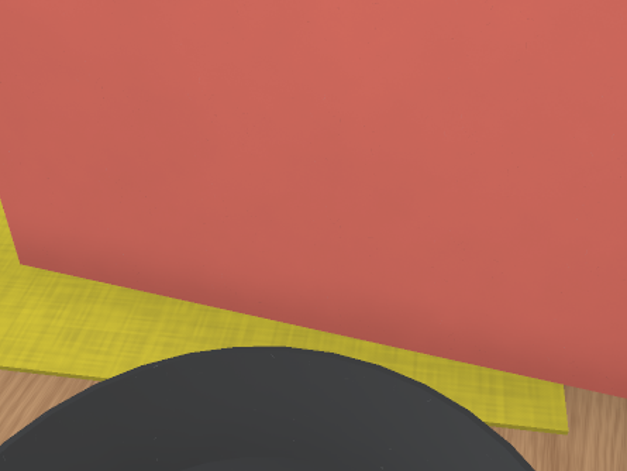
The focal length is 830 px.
<question>What's the camera's distance to pixel (50, 164)? Report lengths in centimetres. A rough figure will do.</question>
<answer>Roughly 42 centimeters from the viewpoint.</answer>
<question>What's the camera's distance to pixel (259, 37)? Report lengths in centimetres. A rough figure will do.</question>
<answer>Roughly 33 centimeters from the viewpoint.</answer>
<question>What's the camera's distance to pixel (447, 461)? Report lengths in centimetres. A rough figure will do.</question>
<answer>Roughly 34 centimeters from the viewpoint.</answer>
